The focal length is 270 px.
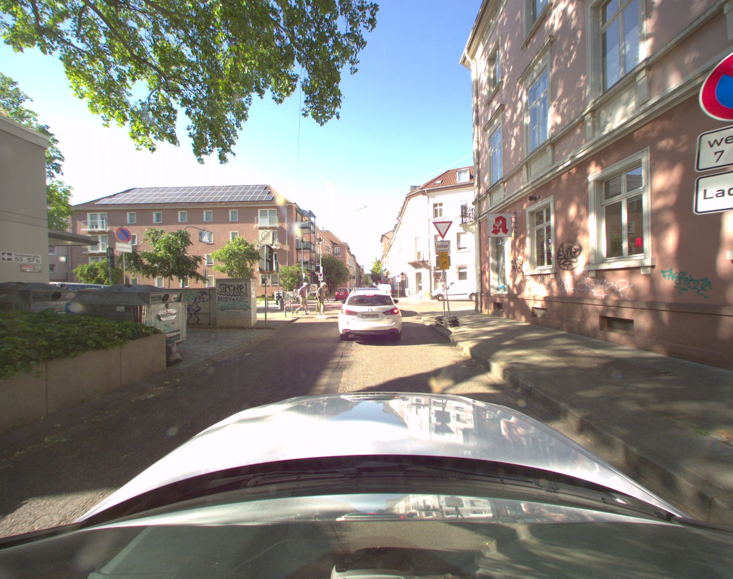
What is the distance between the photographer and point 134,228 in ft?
116

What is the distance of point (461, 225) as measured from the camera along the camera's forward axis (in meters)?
13.6

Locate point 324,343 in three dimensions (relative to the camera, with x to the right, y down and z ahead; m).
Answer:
(-1.31, 1.53, 7.63)

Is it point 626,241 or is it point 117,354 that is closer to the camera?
point 117,354

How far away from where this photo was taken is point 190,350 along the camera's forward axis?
6925 millimetres

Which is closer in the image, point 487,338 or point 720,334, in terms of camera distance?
point 720,334

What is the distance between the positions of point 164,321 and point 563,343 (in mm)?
8811

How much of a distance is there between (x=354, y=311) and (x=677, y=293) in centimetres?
620

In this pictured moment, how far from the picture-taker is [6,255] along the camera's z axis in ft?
30.7

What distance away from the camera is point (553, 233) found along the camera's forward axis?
7.53m

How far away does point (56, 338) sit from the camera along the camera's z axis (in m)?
3.68

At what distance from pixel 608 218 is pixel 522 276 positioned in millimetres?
3215

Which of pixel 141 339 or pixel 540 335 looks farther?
pixel 540 335

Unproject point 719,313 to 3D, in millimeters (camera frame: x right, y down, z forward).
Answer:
(4979, 369, 3922)

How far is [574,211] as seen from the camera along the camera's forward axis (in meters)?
6.72

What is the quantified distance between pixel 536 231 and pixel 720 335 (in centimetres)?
535

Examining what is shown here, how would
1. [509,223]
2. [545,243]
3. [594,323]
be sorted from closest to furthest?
[594,323], [545,243], [509,223]

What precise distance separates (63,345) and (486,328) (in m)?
9.02

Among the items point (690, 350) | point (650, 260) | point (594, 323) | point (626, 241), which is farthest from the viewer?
point (594, 323)

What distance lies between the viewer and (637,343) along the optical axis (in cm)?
512

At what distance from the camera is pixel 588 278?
6.38 meters

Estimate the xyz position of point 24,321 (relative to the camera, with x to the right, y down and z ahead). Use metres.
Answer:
(-5.17, 0.50, 4.08)

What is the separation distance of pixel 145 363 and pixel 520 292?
10.2 meters
